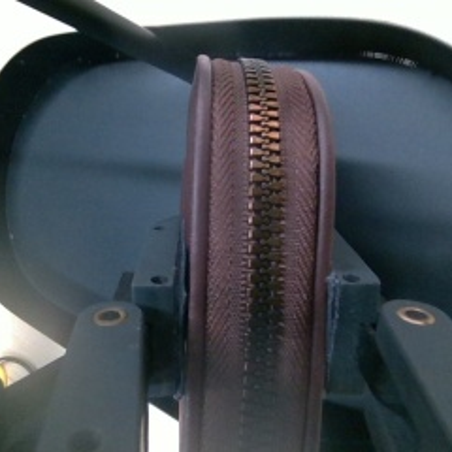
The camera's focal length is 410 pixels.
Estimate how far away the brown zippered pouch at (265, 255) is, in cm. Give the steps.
Physical size ≈ 2.7 cm
Edge pixels: (190, 254), (331, 256)
Size in pixels = √((331 − 190)² + (256 − 254)²) = 141 px
Depth = focal length × physical size ÷ size in pixels = 410 × 2.7 ÷ 141 = 7.9 cm
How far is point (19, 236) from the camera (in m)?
0.275
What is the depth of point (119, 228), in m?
0.220
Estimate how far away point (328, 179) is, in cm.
8.0
